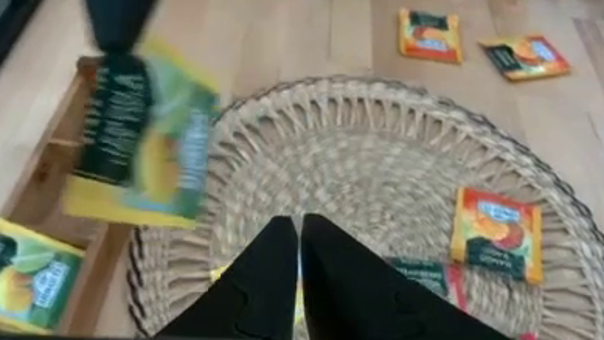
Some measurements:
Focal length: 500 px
What's the depth to point x=24, y=249 in millimetres? Reply in plain English. Answer: I'd estimate 312 millimetres.
Compare point x=62, y=134 with point x=229, y=6: which one is closer to the camera? Reply in plain English. Answer: Point x=62, y=134 is closer to the camera.
Compare point x=542, y=160 with point x=278, y=249: which one is closer to the camera? Reply in plain English. Answer: Point x=278, y=249 is in front.
